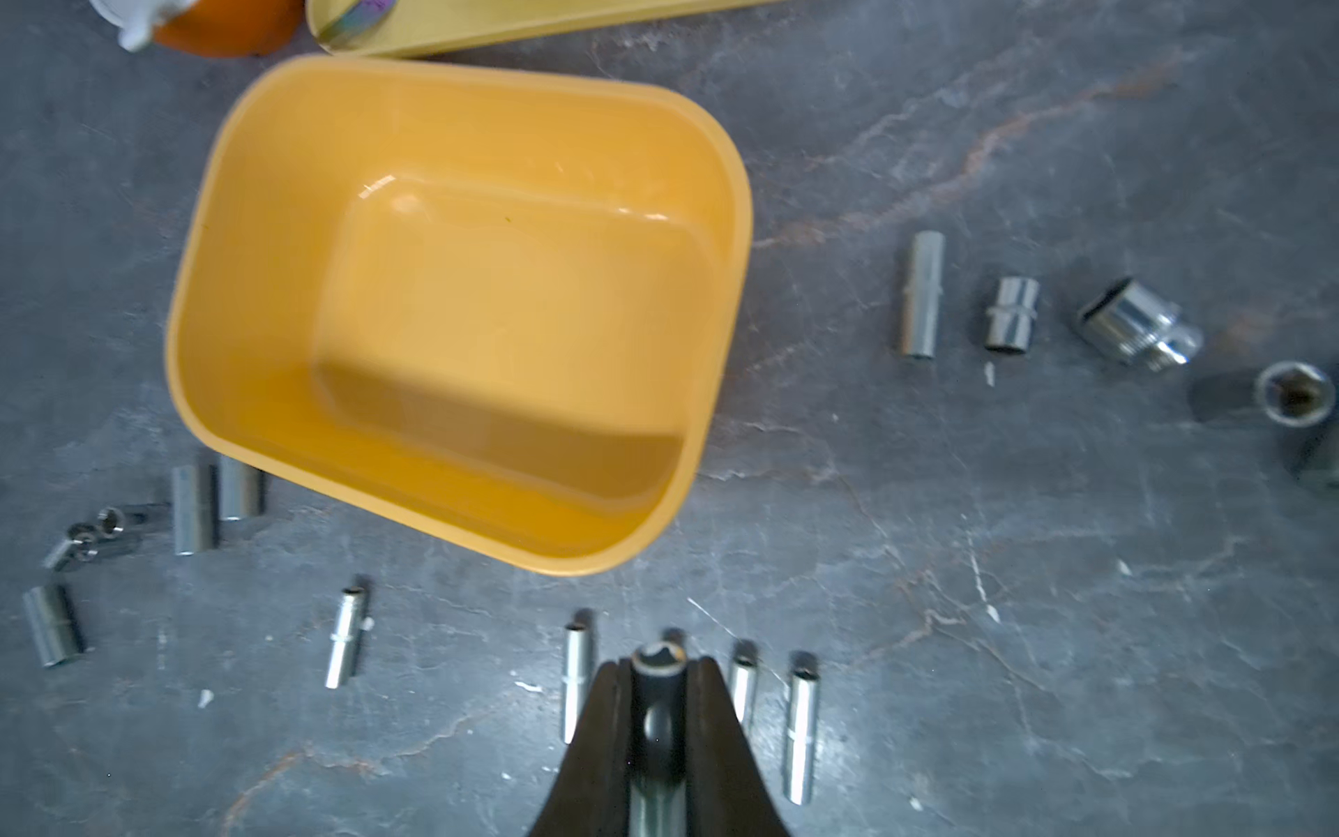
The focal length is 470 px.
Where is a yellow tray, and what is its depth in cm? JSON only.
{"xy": [467, 254], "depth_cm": 24.8}
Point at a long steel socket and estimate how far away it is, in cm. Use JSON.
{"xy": [346, 635], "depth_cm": 24.4}
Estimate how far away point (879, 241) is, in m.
0.207
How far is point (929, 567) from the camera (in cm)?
19.3
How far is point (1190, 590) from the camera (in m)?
0.173
